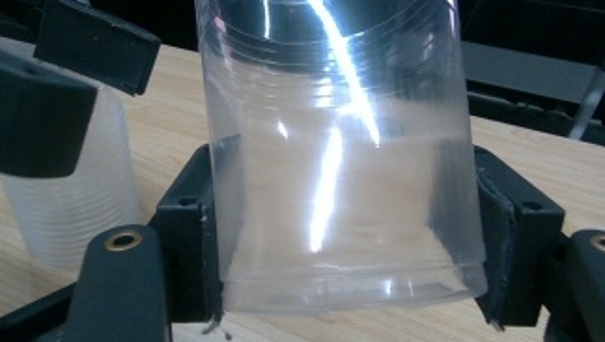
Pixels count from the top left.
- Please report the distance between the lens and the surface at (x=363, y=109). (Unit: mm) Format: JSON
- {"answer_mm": 66}
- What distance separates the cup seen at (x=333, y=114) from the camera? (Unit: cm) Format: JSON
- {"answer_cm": 6.6}
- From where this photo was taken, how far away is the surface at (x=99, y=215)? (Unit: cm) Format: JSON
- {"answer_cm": 24.2}
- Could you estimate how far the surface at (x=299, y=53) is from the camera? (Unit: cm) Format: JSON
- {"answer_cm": 6.6}
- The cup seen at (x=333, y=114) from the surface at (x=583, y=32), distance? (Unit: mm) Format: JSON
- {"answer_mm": 2089}
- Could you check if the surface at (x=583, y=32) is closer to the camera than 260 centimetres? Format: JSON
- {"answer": true}
